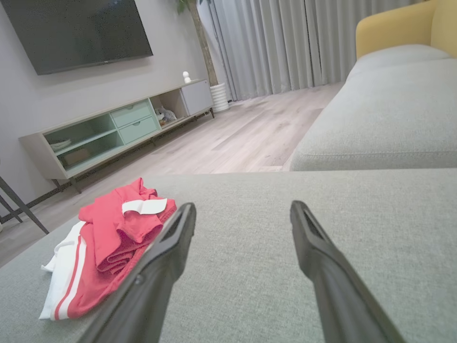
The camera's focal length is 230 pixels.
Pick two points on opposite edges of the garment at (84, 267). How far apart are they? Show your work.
True span ≈ 22.0 cm
Endpoints: (47, 318), (145, 187)
Span in pixels = √((145 − 47)² + (318 − 187)²) = 164 px
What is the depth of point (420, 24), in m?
1.890
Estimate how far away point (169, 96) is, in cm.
267.2
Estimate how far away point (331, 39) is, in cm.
297.2
